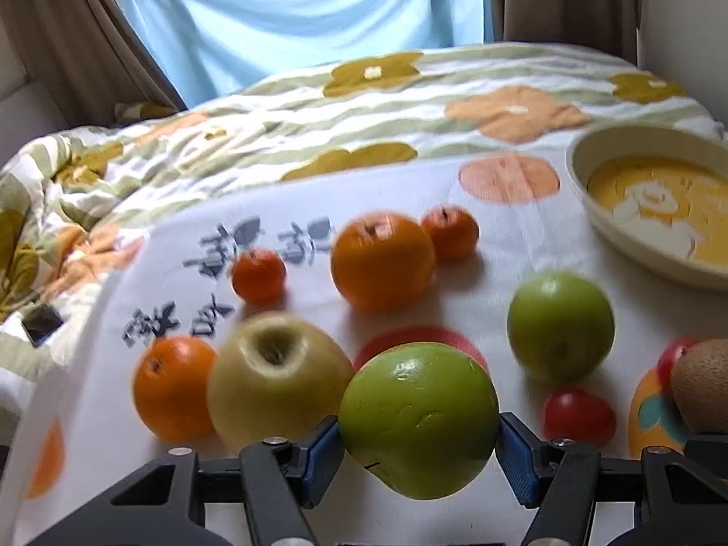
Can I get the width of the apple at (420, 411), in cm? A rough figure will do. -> 5 centimeters
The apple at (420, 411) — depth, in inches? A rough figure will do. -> 5 inches
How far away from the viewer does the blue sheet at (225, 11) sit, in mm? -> 1142 millimeters
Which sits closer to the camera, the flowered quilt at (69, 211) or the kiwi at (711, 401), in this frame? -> The kiwi
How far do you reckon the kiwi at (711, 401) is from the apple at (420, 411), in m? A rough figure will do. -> 0.12 meters
